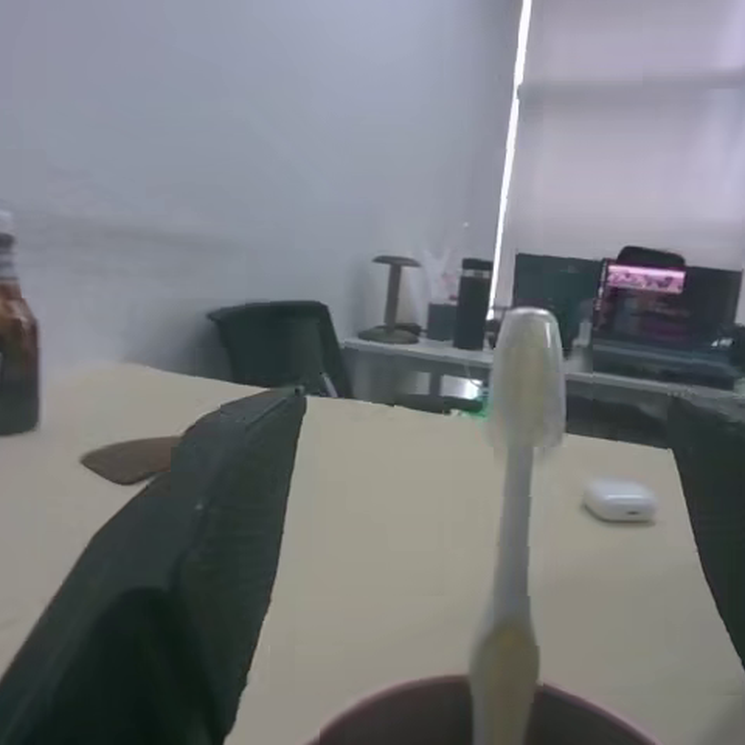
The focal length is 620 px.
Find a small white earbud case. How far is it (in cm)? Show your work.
Position in the image: (618, 498)
Opposite edges: (582, 499), (655, 504)
Size in the image = sqrt((655 - 582)**2 + (504 - 499)**2) = 73 px
Physical size ~ 5.9 cm
Depth = focal length * physical size / size in the image = 620 * 5.9 / 73 = 50.1 cm
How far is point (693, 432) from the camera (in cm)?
9.3
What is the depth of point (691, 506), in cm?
9.4
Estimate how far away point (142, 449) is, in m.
0.561
